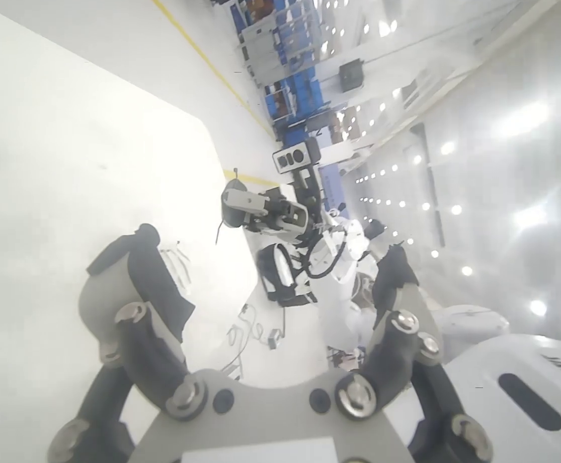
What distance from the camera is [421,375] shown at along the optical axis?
76mm

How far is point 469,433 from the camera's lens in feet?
0.20

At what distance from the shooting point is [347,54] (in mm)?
5013

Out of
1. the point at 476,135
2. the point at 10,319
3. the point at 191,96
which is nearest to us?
the point at 10,319

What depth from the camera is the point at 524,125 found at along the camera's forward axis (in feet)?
10.32

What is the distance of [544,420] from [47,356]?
524mm

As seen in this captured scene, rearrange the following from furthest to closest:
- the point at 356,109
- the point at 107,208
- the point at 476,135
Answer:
the point at 356,109 → the point at 476,135 → the point at 107,208

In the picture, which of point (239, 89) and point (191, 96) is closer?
point (191, 96)

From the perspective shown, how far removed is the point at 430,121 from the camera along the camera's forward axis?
5.19 meters

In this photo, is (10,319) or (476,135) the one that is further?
(476,135)

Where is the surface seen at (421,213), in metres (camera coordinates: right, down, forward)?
(3.669, -0.451, 5.924)

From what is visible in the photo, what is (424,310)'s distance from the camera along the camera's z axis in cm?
8.8

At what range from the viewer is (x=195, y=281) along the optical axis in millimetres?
479

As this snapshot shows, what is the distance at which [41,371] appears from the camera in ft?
0.70

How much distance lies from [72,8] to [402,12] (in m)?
5.83

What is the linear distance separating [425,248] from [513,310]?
227.1 cm

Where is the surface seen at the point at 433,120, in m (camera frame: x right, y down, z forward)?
(3.353, -2.410, 5.075)

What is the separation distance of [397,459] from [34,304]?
33.0 centimetres

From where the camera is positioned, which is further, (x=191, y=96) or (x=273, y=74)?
(x=273, y=74)

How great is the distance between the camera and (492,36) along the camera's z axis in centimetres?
372.2

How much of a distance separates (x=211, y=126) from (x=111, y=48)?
1.09 meters

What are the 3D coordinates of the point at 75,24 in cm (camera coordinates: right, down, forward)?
(-100.9, -100.9, 113.9)

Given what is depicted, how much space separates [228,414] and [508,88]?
17.294ft
